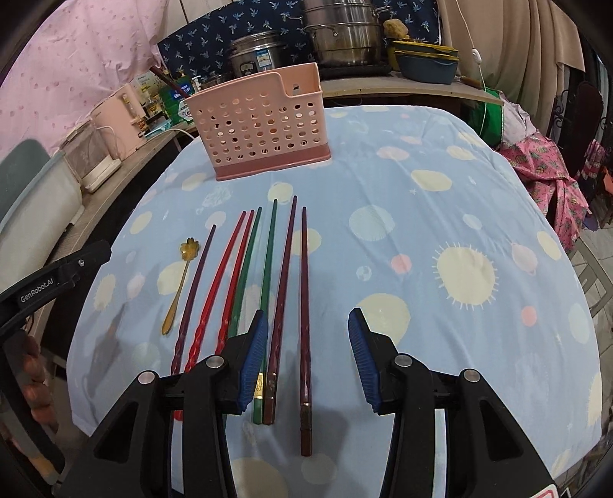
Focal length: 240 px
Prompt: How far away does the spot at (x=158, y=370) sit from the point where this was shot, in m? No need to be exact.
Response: 0.17 metres

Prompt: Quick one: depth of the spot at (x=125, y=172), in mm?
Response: 448 millimetres

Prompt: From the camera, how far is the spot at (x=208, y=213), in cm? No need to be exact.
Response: 30 centimetres

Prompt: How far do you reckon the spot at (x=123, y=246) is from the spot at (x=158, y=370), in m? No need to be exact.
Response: 0.25 metres

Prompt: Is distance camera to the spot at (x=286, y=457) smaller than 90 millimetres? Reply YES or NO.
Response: NO

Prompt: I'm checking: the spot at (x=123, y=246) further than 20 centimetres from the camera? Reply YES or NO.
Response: YES

